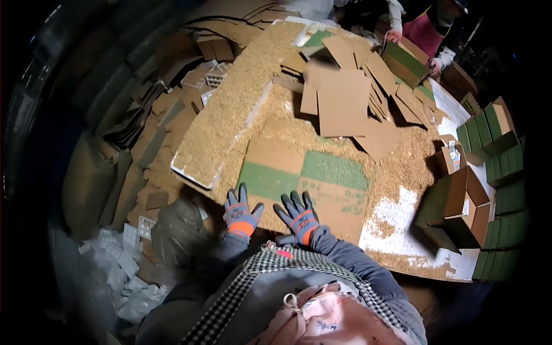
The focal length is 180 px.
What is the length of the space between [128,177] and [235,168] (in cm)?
128.8

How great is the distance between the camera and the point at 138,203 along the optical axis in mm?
1238

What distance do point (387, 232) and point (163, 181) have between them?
1.598 m

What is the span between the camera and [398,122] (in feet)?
1.992

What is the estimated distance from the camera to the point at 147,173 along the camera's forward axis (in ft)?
4.320

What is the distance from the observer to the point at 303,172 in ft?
1.788

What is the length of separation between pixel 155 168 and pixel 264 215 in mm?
1305

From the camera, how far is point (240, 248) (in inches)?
15.60

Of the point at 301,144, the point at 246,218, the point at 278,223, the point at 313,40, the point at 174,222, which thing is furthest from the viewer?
the point at 174,222

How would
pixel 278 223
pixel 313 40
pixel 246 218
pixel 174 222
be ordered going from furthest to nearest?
1. pixel 174 222
2. pixel 313 40
3. pixel 278 223
4. pixel 246 218

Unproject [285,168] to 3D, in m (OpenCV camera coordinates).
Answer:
(0.054, 0.005, 0.549)

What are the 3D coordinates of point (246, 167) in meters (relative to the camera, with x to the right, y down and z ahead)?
(-0.067, 0.003, 0.552)

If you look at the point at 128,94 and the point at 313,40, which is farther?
the point at 128,94

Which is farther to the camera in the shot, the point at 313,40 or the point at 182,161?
the point at 313,40

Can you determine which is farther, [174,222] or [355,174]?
[174,222]

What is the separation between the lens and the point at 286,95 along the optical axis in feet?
2.179

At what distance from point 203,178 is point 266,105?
1.173ft

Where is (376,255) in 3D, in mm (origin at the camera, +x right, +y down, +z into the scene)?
(386, 317, 482)

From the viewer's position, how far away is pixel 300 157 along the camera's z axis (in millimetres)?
553

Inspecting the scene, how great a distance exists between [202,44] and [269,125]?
4.690ft

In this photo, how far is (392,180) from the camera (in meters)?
0.552

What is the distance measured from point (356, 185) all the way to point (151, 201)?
1.529 meters

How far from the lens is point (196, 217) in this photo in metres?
1.154
